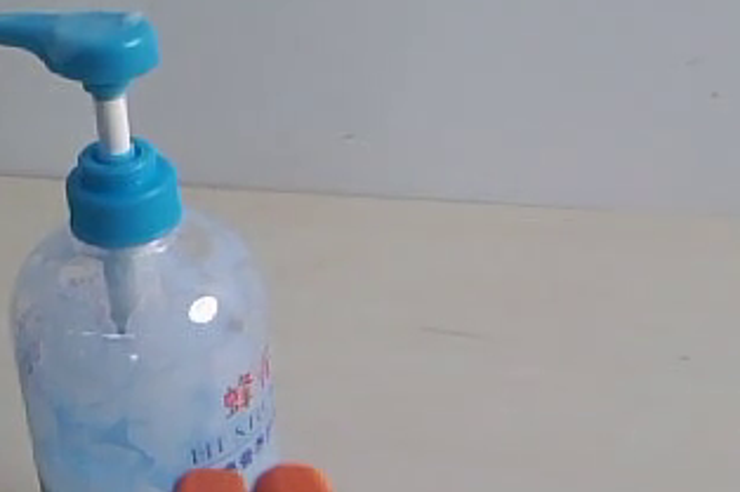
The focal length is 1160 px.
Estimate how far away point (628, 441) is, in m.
0.552
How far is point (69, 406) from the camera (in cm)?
37.4
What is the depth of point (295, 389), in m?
0.600
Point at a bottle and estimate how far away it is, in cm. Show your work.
Location: (140, 309)
Opposite edges: (11, 328), (263, 291)
Span in pixels = √((263 - 11)² + (328 - 291)²) = 255 px
True span ≈ 8.4 cm
Distance = focal length × true span / span in pixels = 1160 × 8.4 / 255 = 38.2 cm
